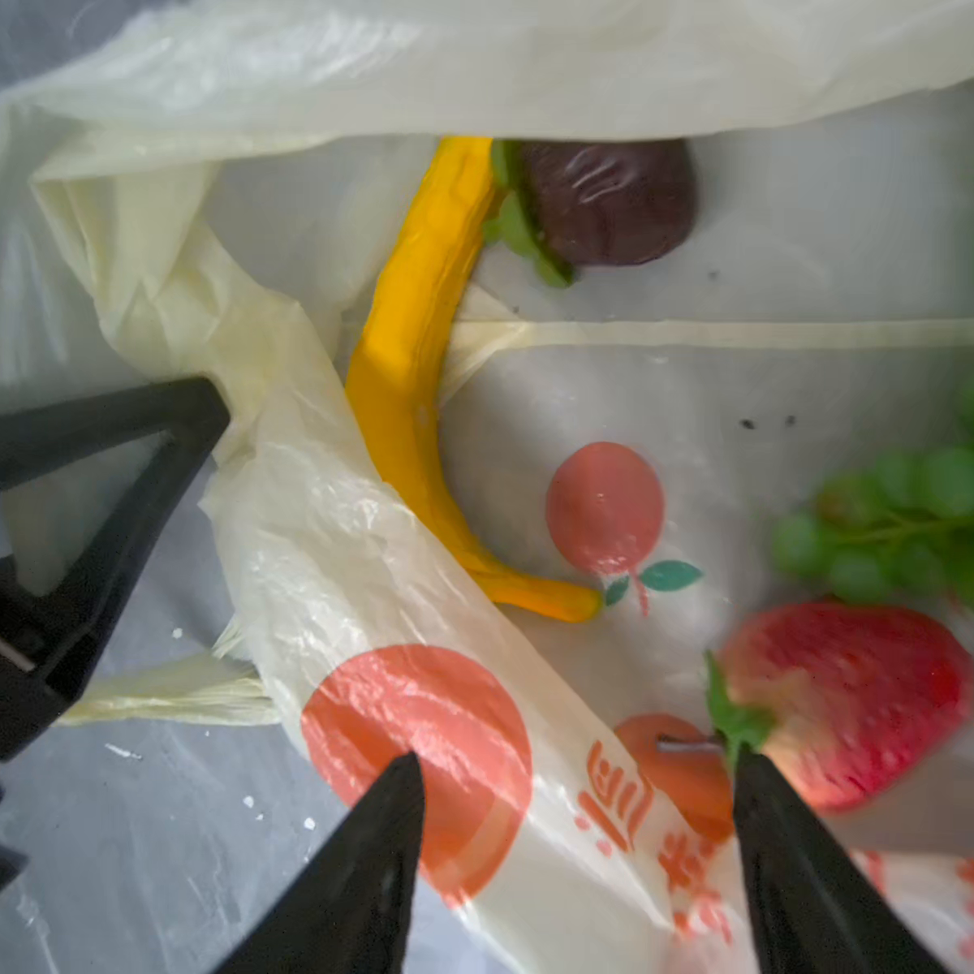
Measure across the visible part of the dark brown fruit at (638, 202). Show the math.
Real size ~ 5.2 cm
Opposite edges: (530, 204), (698, 202)
Apparent size = sqrt((698 - 530)**2 + (204 - 202)**2) = 168 px
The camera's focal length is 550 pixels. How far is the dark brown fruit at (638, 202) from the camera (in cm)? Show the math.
Distance = focal length * real size / apparent size = 550 * 5.2 / 168 = 17.0 cm
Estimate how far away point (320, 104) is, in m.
0.094
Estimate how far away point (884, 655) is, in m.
0.148
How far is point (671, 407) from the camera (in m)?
0.194
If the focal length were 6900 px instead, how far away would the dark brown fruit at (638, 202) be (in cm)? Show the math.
Distance = focal length * real size / apparent size = 6900 * 5.2 / 168 = 213.6 cm
